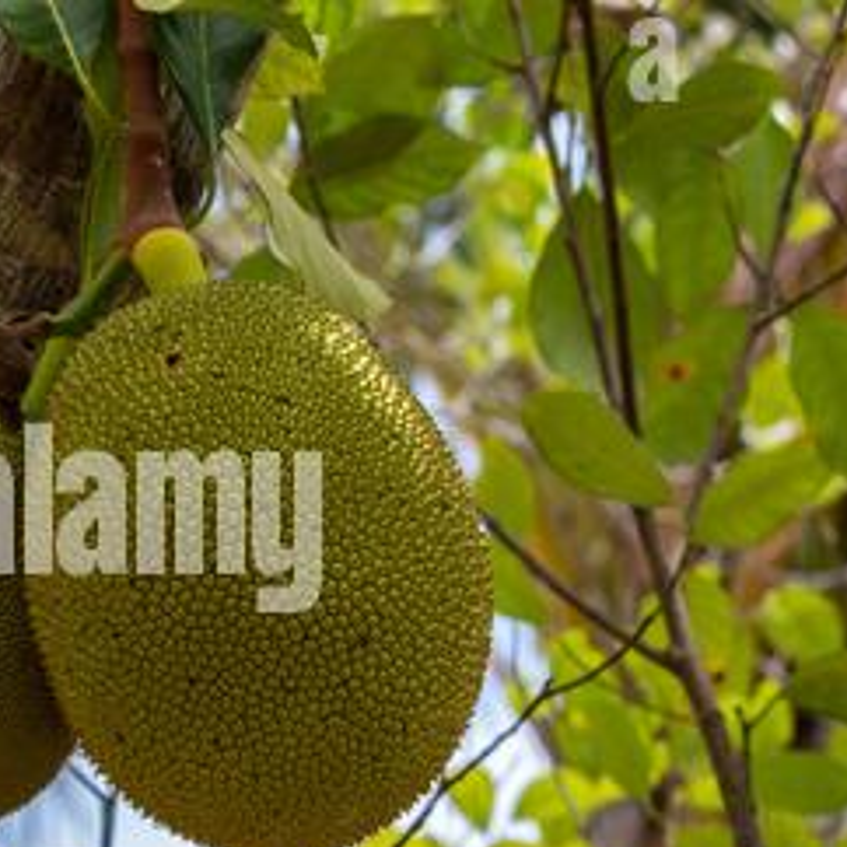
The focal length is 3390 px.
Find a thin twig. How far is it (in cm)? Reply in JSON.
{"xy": [575, 596], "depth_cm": 212.5}
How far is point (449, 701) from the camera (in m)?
1.52
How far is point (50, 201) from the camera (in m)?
1.73
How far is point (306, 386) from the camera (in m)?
1.53
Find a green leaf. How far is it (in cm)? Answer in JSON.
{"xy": [568, 302], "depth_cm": 218.4}
